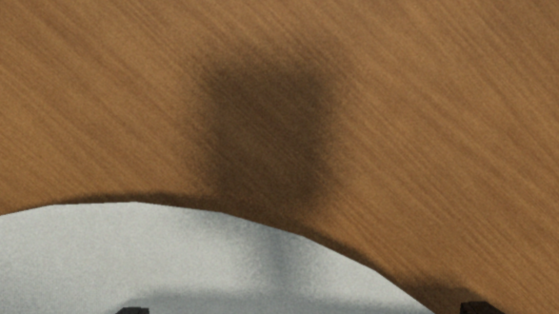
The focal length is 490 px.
**Question:** Depth reading at point (149,284) in meters? Format: JSON
**Answer:** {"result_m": 0.133}

**Question:** Work out how far point (447,223) is from the camera's viewpoint. [meters] Format: JSON
**Answer:** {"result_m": 0.138}

**Question:** How far off is point (551,91) from whoever took this picture in meters? Format: JSON
**Answer:** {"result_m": 0.127}

**Question:** Depth estimate for point (128,112), please. [meters] Format: JSON
**Answer:** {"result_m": 0.129}

**Question:** Depth of point (238,132) from the viewer in meters? Format: JSON
**Answer:** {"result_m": 0.130}

**Question:** What depth would a depth sensor at the camera report for point (272,6) in meters? Format: JSON
**Answer:** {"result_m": 0.121}

**Question:** Depth to point (216,311), please. [meters] Format: JSON
**Answer:** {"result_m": 0.138}

